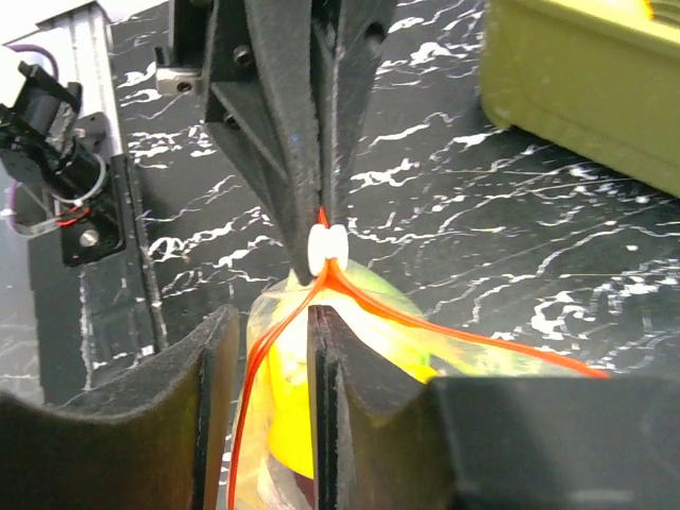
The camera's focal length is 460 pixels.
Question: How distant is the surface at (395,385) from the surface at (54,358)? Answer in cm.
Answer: 45

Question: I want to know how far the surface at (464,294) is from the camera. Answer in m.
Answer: 0.41

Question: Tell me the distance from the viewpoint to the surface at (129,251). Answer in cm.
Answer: 46

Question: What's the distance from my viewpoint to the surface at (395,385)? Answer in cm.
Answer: 8

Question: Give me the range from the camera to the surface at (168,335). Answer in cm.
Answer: 42

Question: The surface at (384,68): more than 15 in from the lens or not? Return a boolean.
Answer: true

